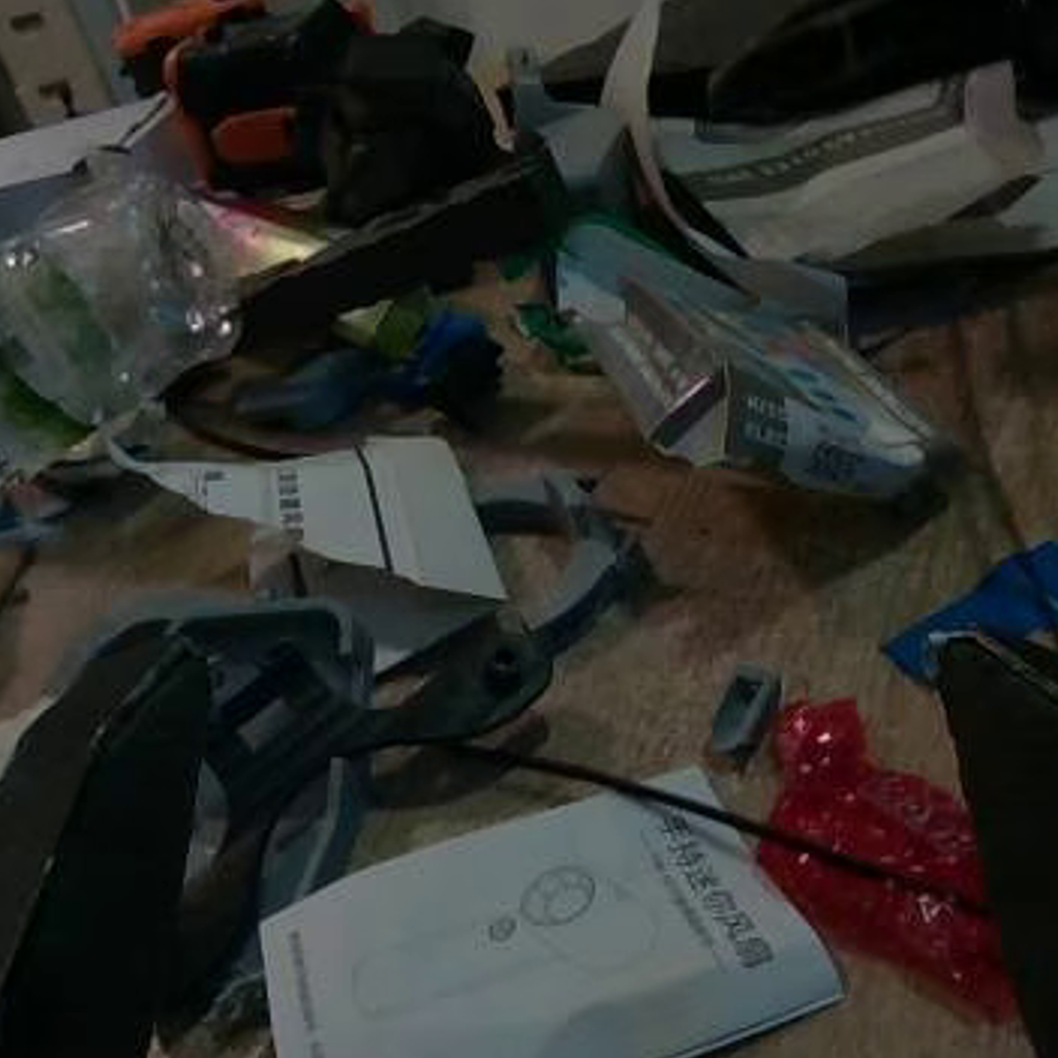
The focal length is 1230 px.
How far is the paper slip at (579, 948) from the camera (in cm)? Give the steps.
True span: about 8.6 cm
Edges: (277, 1049), (770, 886)
Apparent span = sqrt((770 - 277)^2 + (1049 - 886)^2) = 519 px
Distance from the camera = focal length * true span / apparent span = 1230 * 8.6 / 519 = 20.4 cm
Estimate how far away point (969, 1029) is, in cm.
18.0
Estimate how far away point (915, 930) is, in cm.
19.5
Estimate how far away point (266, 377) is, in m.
0.422
